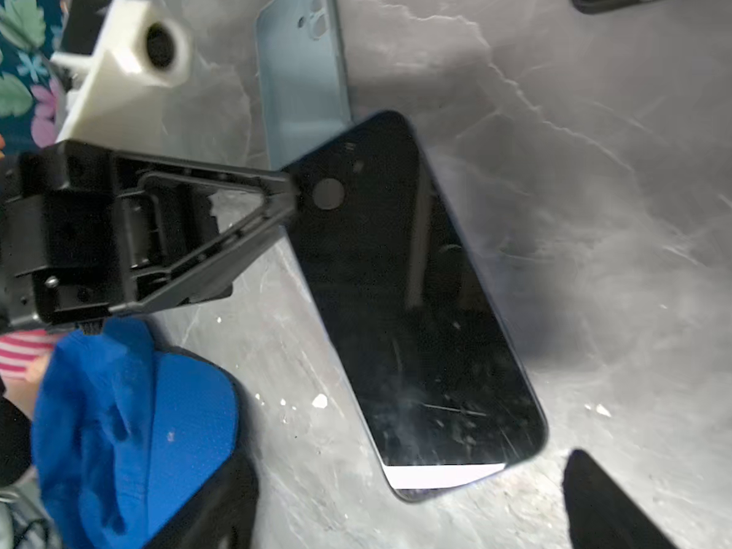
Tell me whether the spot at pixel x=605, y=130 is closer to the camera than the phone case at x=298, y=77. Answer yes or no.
yes

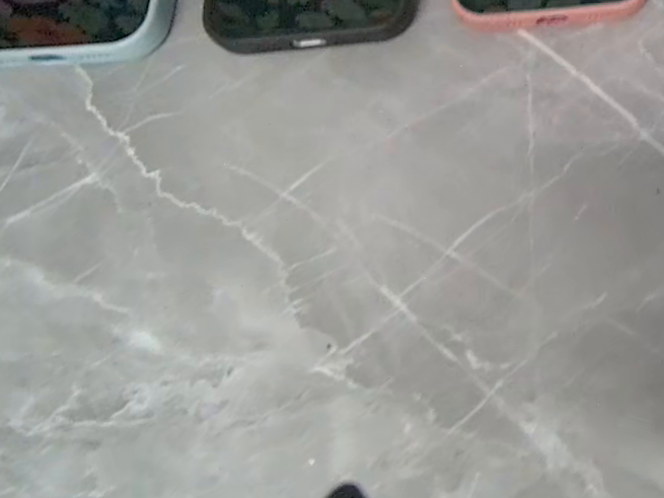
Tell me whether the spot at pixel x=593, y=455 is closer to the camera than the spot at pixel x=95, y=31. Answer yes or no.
yes

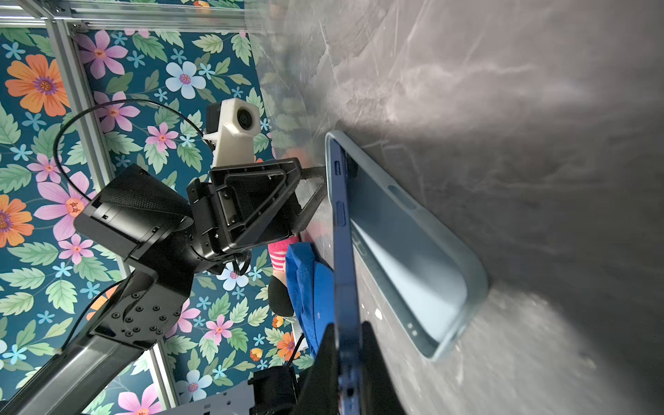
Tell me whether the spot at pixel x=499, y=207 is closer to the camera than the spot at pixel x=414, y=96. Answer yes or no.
yes

